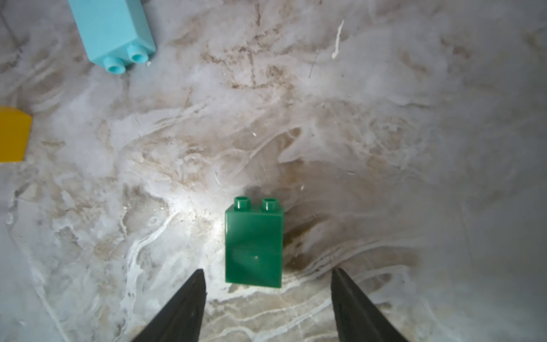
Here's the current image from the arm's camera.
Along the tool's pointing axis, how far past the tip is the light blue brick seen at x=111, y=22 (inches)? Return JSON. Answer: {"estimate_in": 2.3}
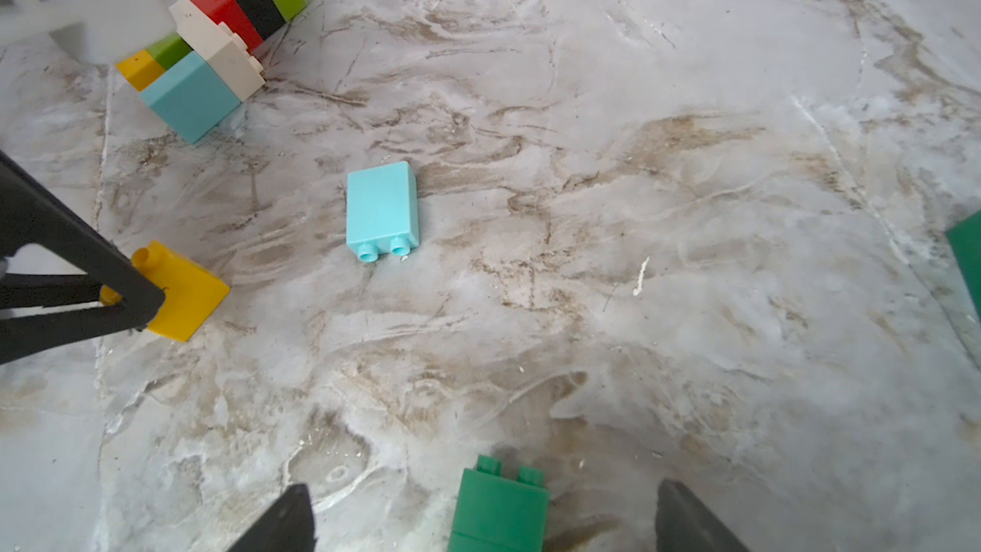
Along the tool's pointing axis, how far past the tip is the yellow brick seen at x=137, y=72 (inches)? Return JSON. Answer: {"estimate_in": 8.1}
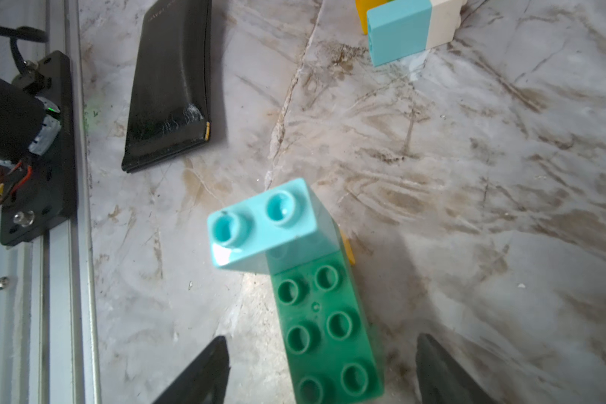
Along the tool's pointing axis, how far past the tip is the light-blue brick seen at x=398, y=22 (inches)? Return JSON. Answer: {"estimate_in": 5.1}
